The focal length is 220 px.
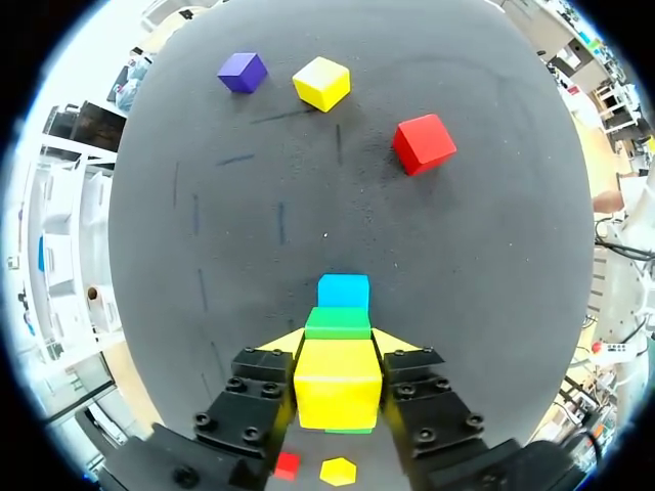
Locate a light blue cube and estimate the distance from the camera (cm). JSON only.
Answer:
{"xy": [342, 291], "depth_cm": 12.3}

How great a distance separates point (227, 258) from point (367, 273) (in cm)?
11.1

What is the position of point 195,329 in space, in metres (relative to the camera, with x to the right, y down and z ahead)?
(-0.138, 0.078, 0.167)

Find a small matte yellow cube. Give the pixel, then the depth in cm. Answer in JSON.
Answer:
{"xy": [338, 386], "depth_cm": 7.0}

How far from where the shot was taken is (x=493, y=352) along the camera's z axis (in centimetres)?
14.4

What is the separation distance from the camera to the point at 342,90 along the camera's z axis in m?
0.133

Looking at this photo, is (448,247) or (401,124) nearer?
(401,124)

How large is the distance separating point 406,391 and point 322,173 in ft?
0.464

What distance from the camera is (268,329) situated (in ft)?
0.524

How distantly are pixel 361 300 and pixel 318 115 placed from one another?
0.464 ft

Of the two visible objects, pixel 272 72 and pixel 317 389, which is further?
pixel 272 72

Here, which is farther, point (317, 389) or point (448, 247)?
point (448, 247)

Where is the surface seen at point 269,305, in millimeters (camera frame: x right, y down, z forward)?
(-53, 43, 158)

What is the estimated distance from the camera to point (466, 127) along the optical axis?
137 millimetres

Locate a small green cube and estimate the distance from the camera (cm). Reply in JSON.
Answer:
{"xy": [338, 323], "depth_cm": 10.1}

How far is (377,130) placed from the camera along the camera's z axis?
14.4 cm

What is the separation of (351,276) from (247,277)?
3.23 inches

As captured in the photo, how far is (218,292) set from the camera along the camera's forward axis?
0.162 metres

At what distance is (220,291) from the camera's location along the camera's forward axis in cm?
16.2

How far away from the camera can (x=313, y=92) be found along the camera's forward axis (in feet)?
0.405
